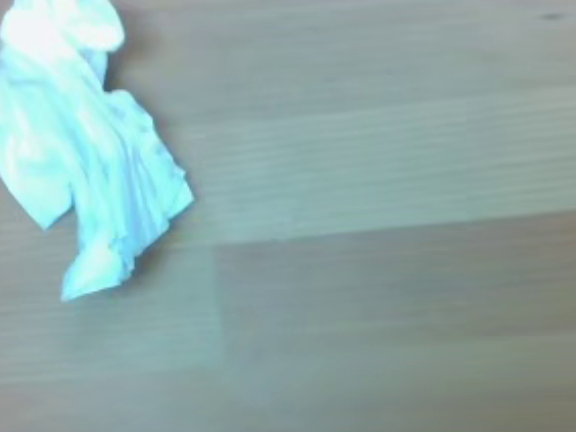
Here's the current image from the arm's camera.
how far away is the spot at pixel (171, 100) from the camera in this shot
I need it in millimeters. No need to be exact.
446
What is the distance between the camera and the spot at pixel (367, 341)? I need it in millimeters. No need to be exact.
433
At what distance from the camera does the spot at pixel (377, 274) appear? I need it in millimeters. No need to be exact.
435
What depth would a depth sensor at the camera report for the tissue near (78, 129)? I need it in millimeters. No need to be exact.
431
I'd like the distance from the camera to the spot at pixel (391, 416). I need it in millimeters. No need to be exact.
430
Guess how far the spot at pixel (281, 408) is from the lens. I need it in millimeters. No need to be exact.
433
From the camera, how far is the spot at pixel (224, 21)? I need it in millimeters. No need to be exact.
448
